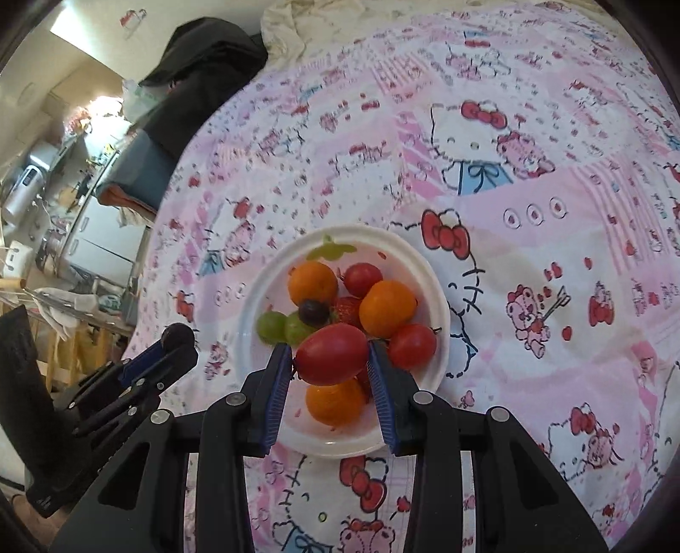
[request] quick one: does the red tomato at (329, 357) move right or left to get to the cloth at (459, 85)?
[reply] right
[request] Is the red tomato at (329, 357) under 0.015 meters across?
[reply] nope
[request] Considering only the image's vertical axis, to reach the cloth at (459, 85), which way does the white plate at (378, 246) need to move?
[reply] up
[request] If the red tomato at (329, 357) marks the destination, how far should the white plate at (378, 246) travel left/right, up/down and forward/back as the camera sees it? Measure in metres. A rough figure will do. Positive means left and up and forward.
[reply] (+0.04, -0.06, -0.10)
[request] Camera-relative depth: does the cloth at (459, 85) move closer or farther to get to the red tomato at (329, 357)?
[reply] closer
